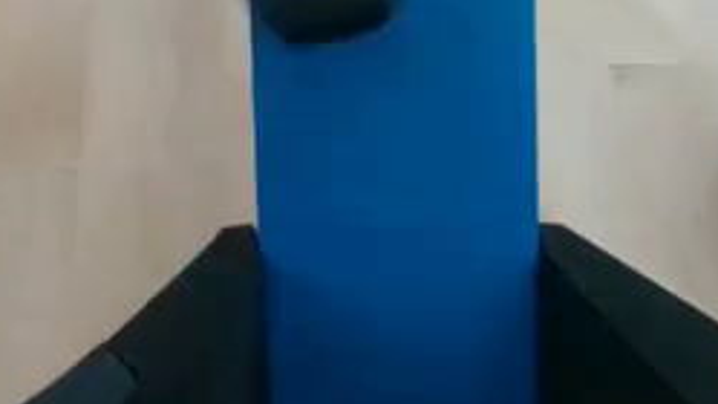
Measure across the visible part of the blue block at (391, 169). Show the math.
True size ≈ 2.9 cm
Endpoints: (258, 172), (535, 167)
Size in the image = √((535 - 258)² + (172 - 167)²) = 277 px
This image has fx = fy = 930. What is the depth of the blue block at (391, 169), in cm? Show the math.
Depth = focal length · true size / size in the image = 930 · 2.9 / 277 = 9.7 cm
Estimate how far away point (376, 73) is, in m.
0.10
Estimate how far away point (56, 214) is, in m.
0.26
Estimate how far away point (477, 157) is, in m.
0.10
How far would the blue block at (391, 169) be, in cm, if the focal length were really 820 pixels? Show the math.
Depth = focal length · true size / size in the image = 820 · 2.9 / 277 = 8.6 cm
